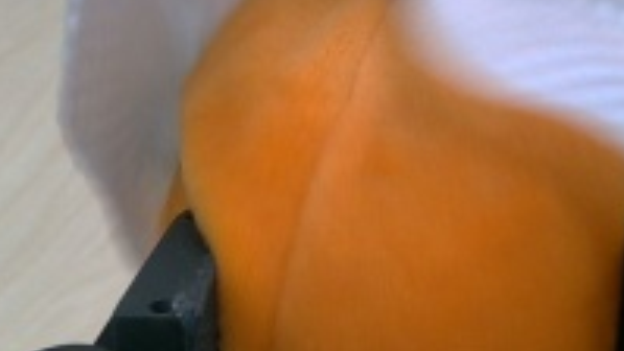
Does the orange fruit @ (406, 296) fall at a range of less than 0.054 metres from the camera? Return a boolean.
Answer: False
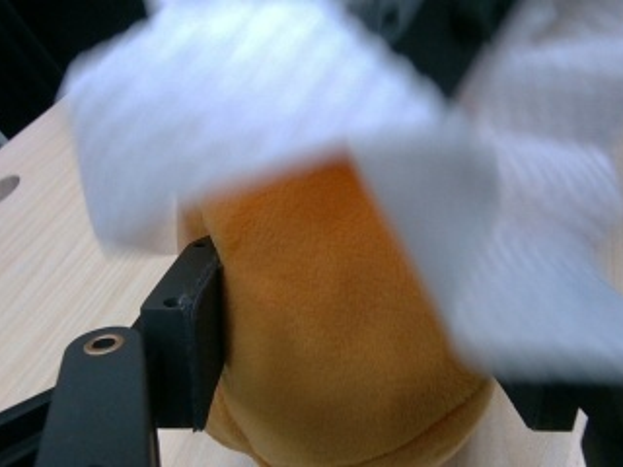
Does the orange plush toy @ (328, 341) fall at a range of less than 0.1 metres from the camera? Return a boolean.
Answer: True
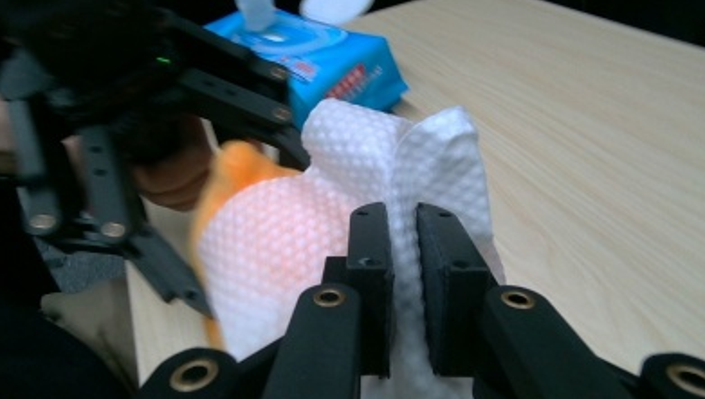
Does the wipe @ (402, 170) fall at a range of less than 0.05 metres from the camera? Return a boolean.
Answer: False
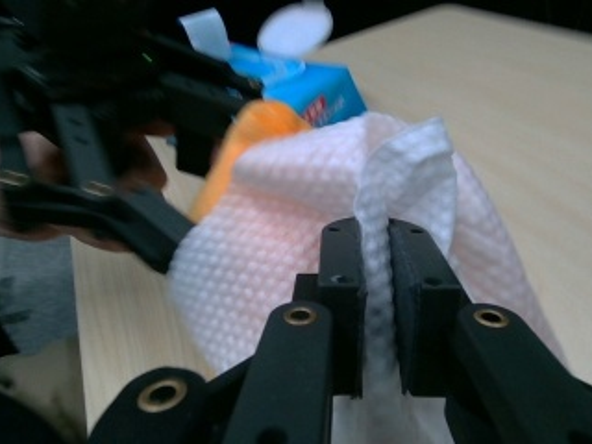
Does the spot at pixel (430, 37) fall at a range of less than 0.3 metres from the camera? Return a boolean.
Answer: False
